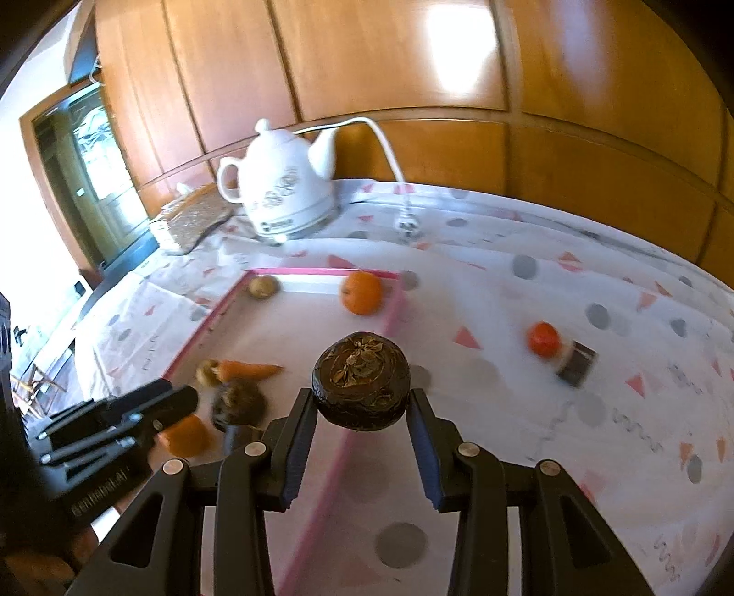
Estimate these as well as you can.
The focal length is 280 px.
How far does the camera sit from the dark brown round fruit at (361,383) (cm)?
10.7 cm
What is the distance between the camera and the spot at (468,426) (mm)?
176 mm
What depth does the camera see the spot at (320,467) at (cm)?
17.0 cm
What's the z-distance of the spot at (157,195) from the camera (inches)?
36.2 in
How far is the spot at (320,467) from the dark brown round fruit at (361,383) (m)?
0.101 m
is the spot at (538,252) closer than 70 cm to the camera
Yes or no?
Yes
